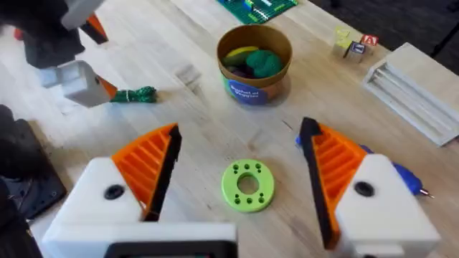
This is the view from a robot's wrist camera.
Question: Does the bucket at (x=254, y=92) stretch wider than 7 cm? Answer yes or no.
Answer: yes

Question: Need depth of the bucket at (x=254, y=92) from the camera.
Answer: 48 cm

